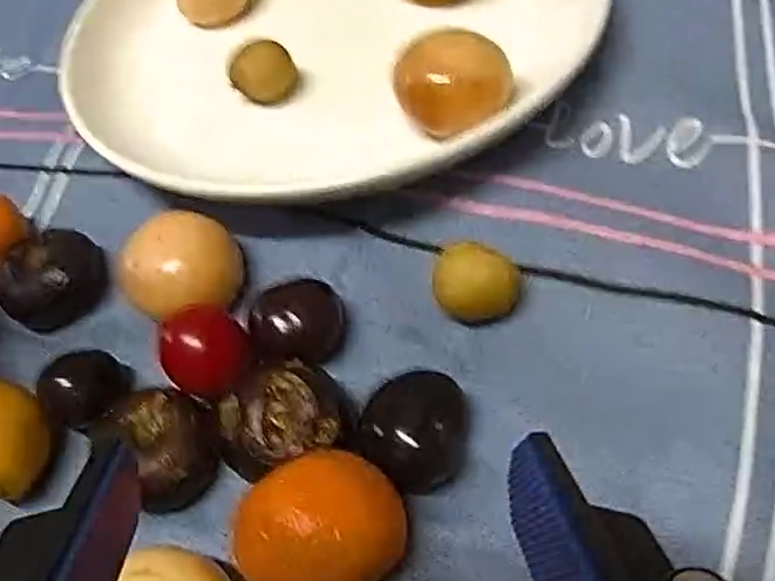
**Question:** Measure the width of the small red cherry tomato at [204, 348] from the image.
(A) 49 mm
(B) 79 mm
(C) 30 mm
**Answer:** C

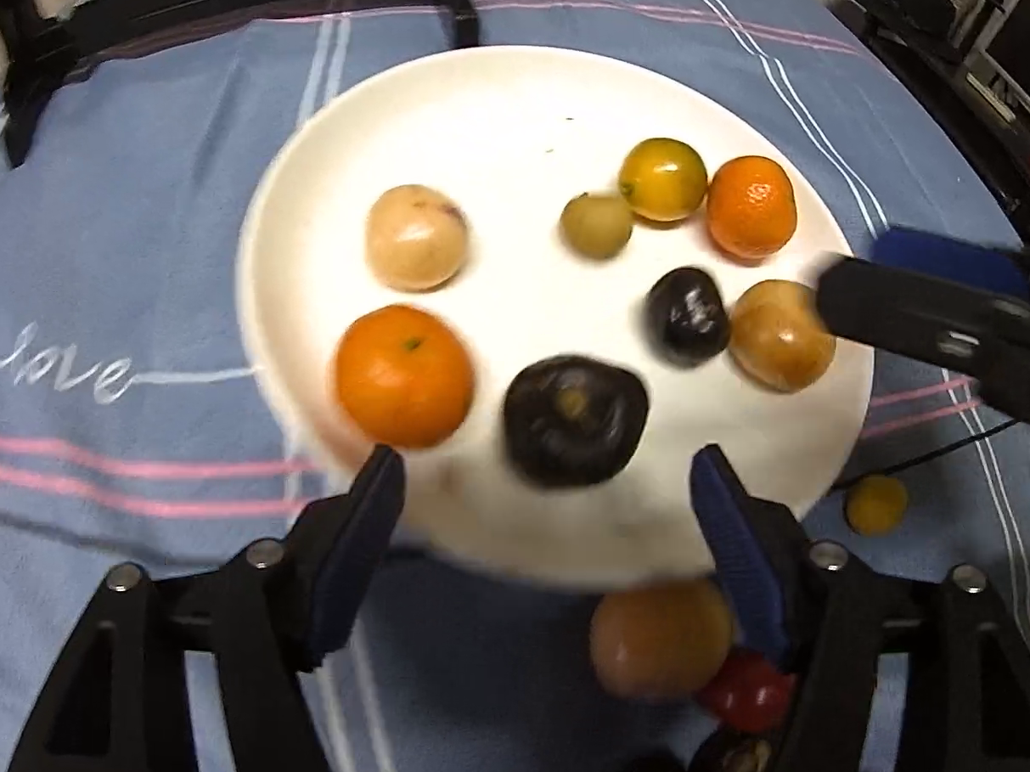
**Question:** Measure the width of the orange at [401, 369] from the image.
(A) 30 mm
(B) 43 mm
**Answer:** B

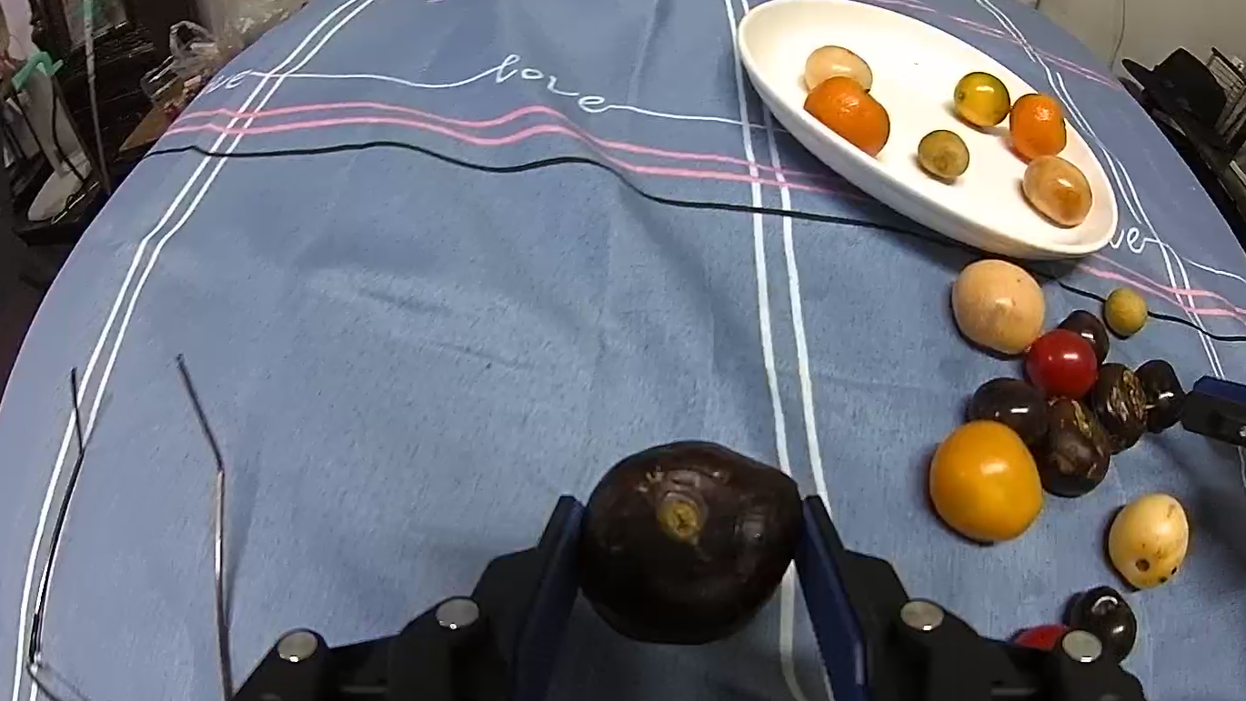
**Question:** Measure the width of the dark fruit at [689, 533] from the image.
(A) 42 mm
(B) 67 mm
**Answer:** A

